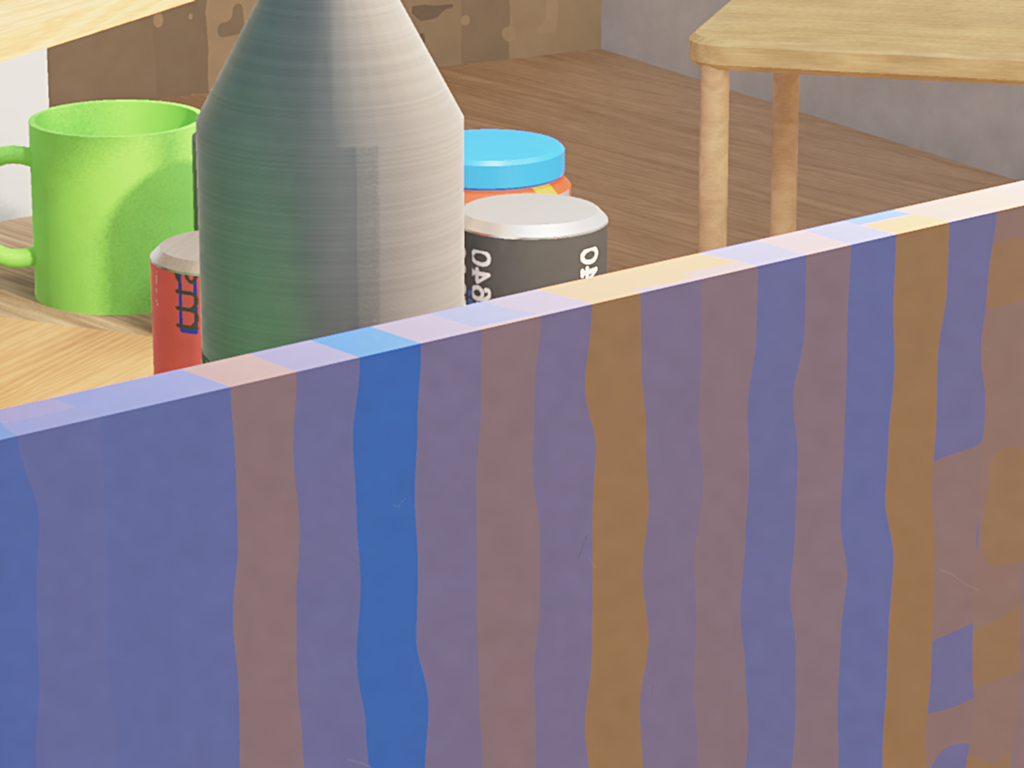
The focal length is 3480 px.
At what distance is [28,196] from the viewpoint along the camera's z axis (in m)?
2.03

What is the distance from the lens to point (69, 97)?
5233mm

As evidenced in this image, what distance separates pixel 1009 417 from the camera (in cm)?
101.4

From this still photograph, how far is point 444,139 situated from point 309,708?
310 mm

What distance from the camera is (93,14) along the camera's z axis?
4.593 feet

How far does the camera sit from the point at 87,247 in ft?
5.87

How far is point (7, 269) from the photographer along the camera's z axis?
74.33 inches

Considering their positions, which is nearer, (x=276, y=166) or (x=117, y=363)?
(x=276, y=166)

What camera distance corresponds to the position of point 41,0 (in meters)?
1.41

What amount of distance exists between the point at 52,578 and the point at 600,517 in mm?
171

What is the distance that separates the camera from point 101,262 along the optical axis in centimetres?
179.0

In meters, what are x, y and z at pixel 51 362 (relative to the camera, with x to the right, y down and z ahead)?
(-0.220, -0.010, 1.668)

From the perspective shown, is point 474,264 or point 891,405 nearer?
point 891,405

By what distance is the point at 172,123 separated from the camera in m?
1.85

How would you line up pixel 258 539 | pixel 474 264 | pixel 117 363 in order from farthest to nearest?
pixel 117 363 → pixel 474 264 → pixel 258 539

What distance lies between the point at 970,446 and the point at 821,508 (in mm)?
61

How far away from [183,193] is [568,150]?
10.442 ft

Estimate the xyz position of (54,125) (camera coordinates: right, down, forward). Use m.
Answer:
(-0.242, -0.137, 1.840)

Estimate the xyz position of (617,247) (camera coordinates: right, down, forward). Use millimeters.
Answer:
(134, -173, 4425)

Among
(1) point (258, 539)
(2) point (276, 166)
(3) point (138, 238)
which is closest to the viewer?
(1) point (258, 539)

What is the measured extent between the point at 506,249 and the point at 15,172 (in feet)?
2.05

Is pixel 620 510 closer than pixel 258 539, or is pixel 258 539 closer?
pixel 258 539

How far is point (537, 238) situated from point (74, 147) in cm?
39.7
